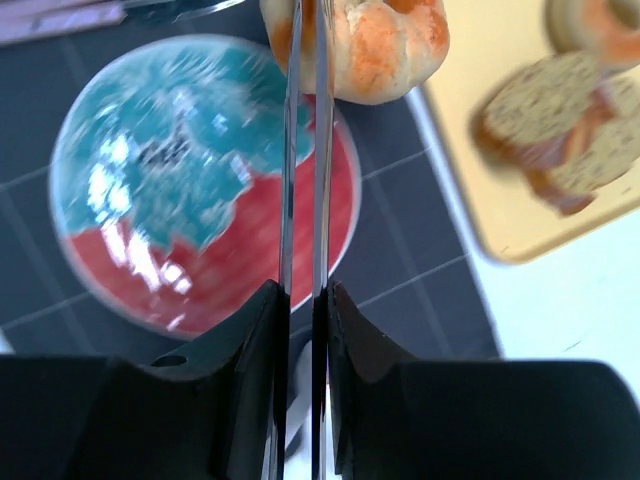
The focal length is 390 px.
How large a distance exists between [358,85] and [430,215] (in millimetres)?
165

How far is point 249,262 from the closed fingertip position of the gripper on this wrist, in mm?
166

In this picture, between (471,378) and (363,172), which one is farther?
(363,172)

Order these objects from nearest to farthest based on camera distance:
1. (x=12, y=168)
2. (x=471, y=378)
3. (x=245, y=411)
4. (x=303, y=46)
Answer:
(x=471, y=378), (x=245, y=411), (x=303, y=46), (x=12, y=168)

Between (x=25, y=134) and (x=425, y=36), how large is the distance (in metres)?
0.284

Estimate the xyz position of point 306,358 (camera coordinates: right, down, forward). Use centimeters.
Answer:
(-1.1, 8.6, 30.0)

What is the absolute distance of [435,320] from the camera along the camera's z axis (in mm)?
346

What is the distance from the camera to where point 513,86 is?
316mm

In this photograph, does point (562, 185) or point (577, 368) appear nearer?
point (577, 368)

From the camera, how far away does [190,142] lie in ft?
0.970

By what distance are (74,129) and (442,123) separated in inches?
10.96

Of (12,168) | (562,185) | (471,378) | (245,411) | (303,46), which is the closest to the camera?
(471,378)

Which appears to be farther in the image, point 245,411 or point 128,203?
point 128,203

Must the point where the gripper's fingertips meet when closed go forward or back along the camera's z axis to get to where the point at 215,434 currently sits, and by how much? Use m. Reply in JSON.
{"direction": "back", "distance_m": 0.090}

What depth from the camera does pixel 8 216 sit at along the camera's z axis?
0.938 ft

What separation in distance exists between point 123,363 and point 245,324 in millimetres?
63

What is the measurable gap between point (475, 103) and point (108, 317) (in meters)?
0.349

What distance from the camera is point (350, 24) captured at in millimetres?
189

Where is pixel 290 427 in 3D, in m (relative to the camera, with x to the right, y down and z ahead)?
(-0.024, 0.144, 0.308)

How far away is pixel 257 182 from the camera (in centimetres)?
30.5

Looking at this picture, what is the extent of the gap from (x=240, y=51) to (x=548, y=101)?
0.240 m

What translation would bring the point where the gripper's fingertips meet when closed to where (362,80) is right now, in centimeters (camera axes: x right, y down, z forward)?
(2.8, -10.1, 5.0)

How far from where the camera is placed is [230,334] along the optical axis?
3.63 inches

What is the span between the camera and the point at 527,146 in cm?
29.8

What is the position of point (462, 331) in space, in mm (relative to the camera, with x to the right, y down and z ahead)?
(127, 77, 350)

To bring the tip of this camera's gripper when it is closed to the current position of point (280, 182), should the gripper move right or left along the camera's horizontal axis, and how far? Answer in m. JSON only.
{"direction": "left", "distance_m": 0.025}

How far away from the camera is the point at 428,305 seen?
1.129 ft
